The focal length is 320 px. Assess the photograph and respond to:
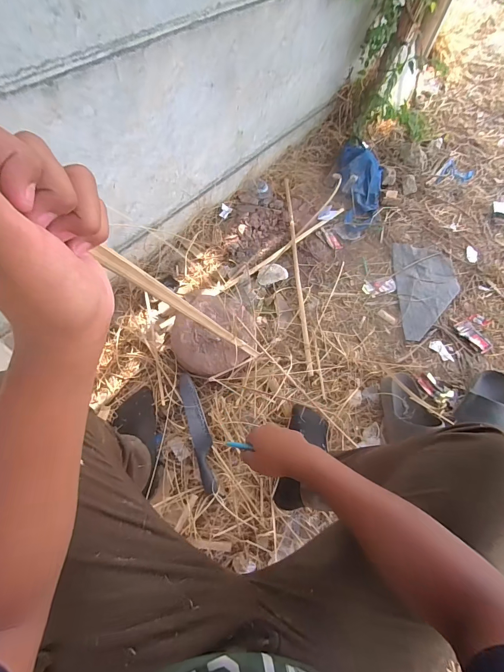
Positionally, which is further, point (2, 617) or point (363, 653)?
point (363, 653)

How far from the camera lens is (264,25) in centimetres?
78.9

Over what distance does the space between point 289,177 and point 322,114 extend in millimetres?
352

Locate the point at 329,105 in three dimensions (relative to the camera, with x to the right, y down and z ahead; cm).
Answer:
(31.5, -93.5, 131.0)

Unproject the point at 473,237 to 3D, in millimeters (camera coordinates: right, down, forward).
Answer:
(786, -348, 1145)

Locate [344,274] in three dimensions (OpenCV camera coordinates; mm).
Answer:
(305, -200, 1057)

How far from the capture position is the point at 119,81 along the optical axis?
60.8cm

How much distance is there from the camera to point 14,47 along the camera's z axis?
463 millimetres

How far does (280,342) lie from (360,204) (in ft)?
2.154

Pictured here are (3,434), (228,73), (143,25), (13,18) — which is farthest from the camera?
(228,73)

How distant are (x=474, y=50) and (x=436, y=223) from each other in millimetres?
1402

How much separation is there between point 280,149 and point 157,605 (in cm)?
134.3

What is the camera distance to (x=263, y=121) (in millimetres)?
1038

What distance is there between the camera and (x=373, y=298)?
1.015 m

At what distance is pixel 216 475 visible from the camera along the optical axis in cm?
72.7

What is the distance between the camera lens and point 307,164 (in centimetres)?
126.7

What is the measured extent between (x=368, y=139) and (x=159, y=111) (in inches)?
39.53

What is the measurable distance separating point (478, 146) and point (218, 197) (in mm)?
1199

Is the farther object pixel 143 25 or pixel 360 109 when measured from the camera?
pixel 360 109

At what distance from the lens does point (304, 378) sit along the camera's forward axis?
877mm

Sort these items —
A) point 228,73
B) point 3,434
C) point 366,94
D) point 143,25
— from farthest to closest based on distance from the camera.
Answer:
1. point 366,94
2. point 228,73
3. point 143,25
4. point 3,434

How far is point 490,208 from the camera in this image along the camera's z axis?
1.188 meters

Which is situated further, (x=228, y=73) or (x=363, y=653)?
(x=228, y=73)
